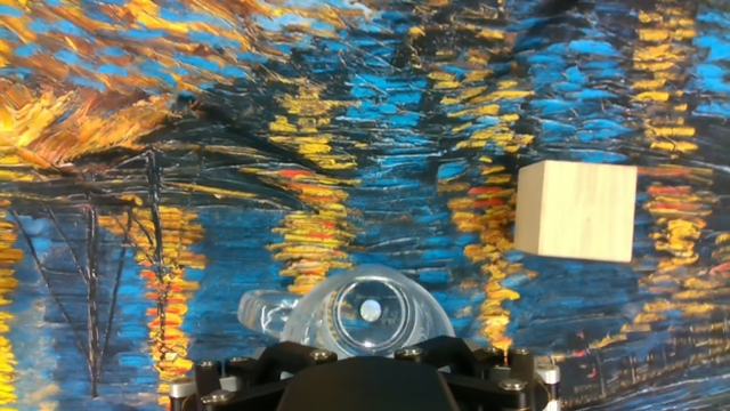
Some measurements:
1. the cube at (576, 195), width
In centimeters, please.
Looks like 7.5 centimeters.
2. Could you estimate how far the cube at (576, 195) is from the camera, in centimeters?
Around 33.2 centimeters.
